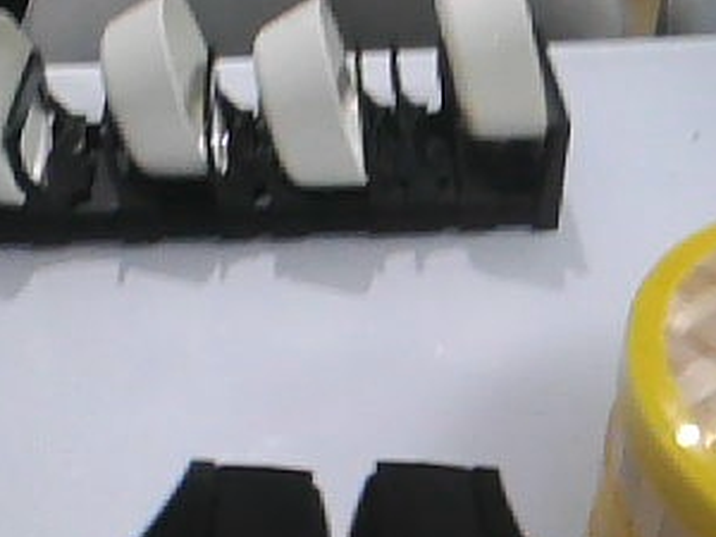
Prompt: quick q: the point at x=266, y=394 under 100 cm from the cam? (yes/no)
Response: Yes.

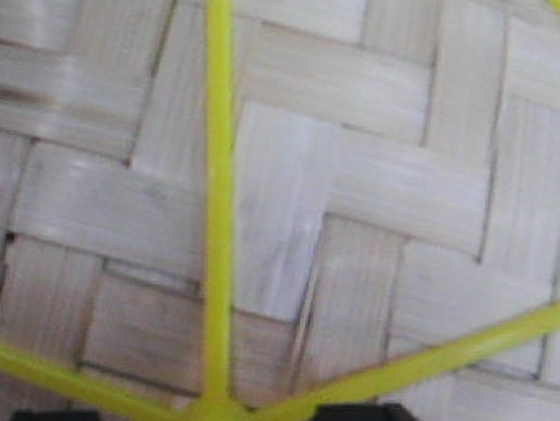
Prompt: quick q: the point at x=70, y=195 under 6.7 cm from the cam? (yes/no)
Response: No.

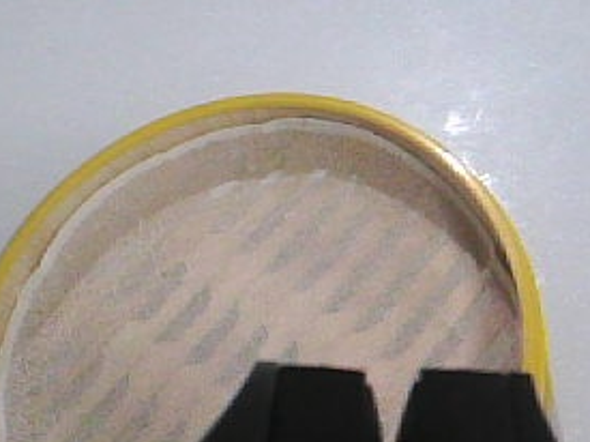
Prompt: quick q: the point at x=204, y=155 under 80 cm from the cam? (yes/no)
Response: Yes.

